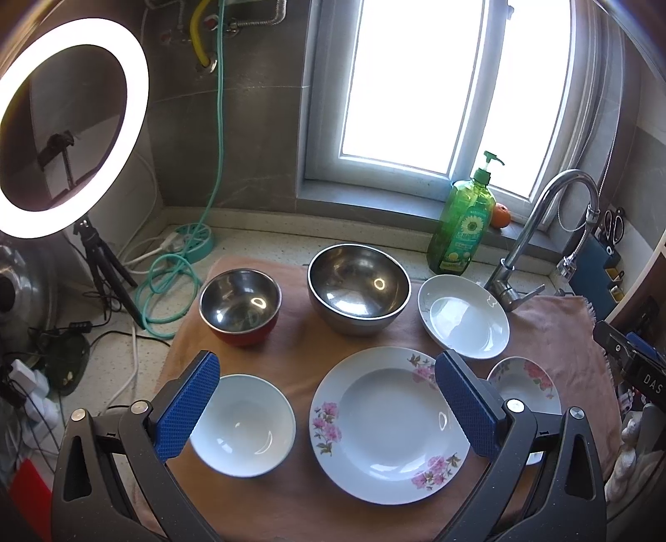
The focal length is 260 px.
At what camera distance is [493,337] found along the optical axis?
1.184 feet

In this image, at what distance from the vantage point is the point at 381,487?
0.651 ft

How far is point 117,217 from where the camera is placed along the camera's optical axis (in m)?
0.39

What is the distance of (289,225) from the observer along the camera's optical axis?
0.56 meters

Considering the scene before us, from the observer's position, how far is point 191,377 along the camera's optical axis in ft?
0.27

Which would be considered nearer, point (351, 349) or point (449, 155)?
point (351, 349)

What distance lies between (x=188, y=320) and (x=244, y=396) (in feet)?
0.52

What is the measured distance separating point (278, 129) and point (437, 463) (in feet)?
1.90

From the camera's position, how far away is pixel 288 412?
22.5cm

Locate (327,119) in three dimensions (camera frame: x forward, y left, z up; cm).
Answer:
(50.6, 0.3, 35.8)

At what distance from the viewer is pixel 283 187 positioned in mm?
512

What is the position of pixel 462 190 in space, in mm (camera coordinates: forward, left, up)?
(412, -249, 161)

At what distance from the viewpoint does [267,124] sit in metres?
0.42

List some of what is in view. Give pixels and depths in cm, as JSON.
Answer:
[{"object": "cloth", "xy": [300, 334], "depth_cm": 35.3}, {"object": "small white bowl", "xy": [246, 425], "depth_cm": 24.1}, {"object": "big steel bowl", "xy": [358, 288], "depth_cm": 38.4}, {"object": "big flowered plate", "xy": [391, 425], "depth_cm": 26.7}]

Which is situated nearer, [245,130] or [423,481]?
[423,481]

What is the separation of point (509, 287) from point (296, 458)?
473mm

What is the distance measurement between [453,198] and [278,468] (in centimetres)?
51.4

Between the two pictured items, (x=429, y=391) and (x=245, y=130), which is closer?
(x=429, y=391)
